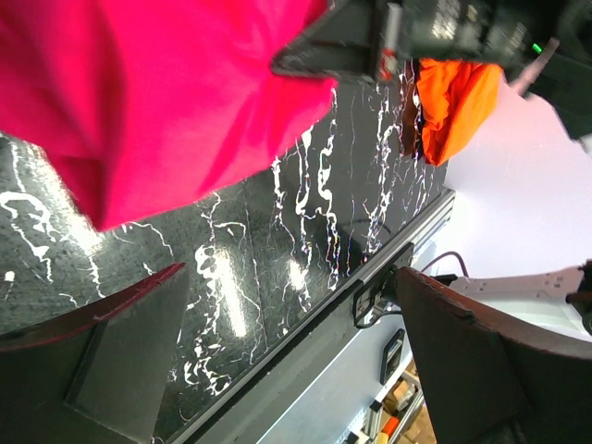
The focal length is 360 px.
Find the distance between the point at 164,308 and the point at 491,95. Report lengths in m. 0.67 metres
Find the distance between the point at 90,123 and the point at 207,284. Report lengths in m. 0.19 metres
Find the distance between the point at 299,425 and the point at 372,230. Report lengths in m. 0.36 metres
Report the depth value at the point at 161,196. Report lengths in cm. 23 centimetres
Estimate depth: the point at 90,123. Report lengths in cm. 19 centimetres
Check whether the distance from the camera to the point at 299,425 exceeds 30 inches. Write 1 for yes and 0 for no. 0
